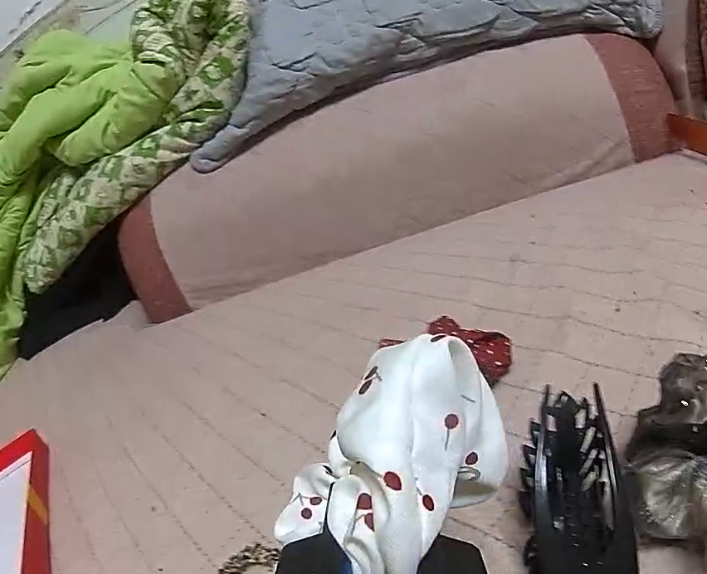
[INFO] the spot at [392, 507] distance from lens: 4 inches
[INFO] farther from camera (the spot at [377, 570] vs the spot at [64, 106]): the spot at [64, 106]
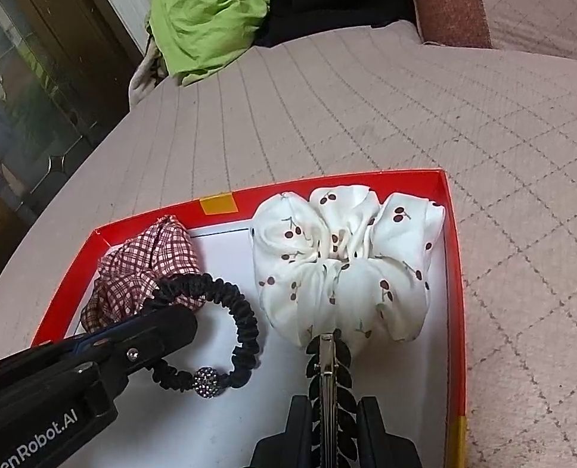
[INFO] the spot at [195, 275] distance from lens: 6 inches
[INFO] farther from camera (the spot at [160, 338] vs the spot at [337, 152]): the spot at [337, 152]
